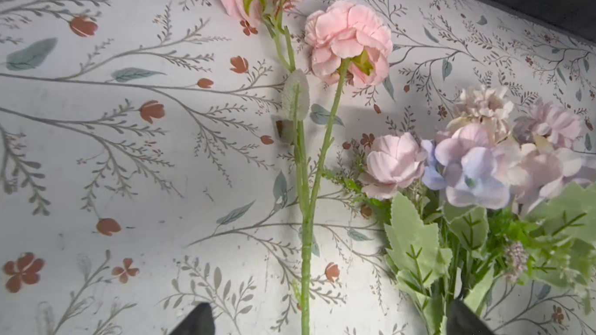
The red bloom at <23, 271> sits 0.168 meters from the gripper's fingertips.
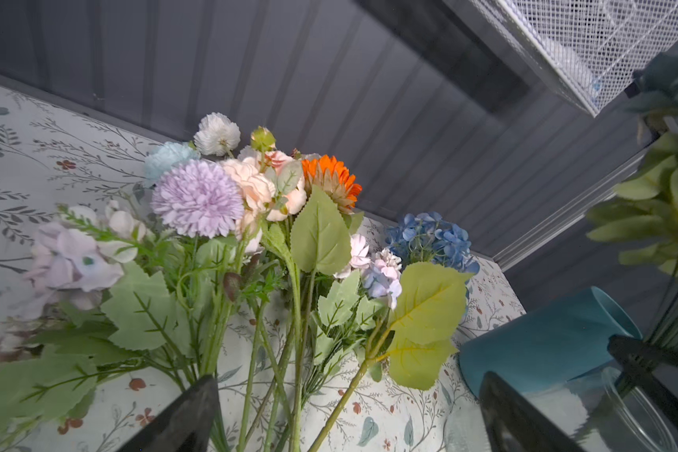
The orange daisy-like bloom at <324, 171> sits 0.265 meters from the gripper's fingertips.
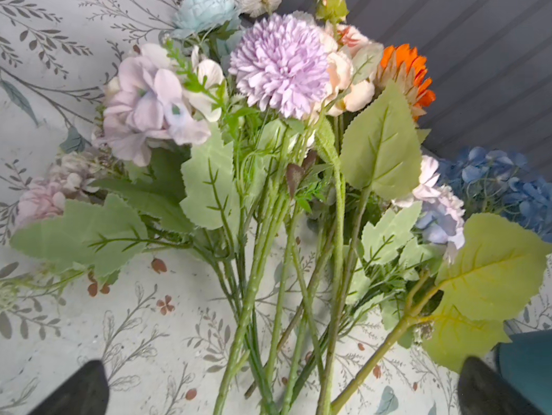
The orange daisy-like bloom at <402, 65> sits 0.299 meters from the gripper's fingertips.
